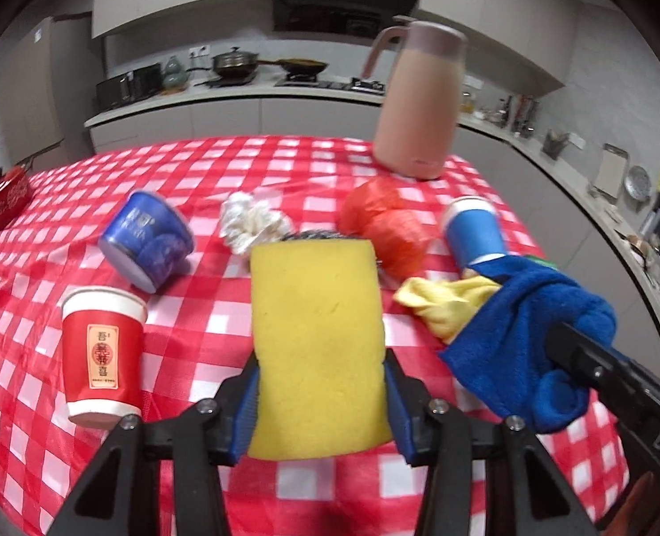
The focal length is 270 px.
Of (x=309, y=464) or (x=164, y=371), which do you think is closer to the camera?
(x=309, y=464)

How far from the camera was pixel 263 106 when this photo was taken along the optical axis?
1.320m

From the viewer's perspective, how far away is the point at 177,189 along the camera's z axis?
32.3 centimetres

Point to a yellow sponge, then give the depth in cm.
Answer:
[316, 338], 10.5 cm

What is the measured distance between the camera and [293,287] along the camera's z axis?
116 millimetres

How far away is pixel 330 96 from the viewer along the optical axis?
1320 millimetres

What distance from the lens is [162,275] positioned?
0.600 ft

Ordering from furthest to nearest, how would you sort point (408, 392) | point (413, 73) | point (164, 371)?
point (413, 73) > point (164, 371) > point (408, 392)

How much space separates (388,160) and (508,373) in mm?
367

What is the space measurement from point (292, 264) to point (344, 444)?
0.265 feet

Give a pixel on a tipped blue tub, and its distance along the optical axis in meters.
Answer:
(147, 245), 0.165 meters

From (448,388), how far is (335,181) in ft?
0.932

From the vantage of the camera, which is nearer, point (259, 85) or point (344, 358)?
point (344, 358)

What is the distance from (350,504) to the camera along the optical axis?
113 mm

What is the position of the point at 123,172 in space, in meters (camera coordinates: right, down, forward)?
(-0.370, -0.182, 0.365)

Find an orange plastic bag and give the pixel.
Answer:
[386, 227]

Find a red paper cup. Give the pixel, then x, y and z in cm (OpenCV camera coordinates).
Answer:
(103, 355), at (-13.1, 4.8, 10.9)

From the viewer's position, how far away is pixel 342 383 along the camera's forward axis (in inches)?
3.84

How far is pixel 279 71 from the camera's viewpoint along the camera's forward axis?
1.610 m

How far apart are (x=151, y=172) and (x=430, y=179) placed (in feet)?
1.526

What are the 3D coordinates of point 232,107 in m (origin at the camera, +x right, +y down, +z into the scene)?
(-0.552, -0.942, 1.304)

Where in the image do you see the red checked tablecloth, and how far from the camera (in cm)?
[240,170], 36.7 cm
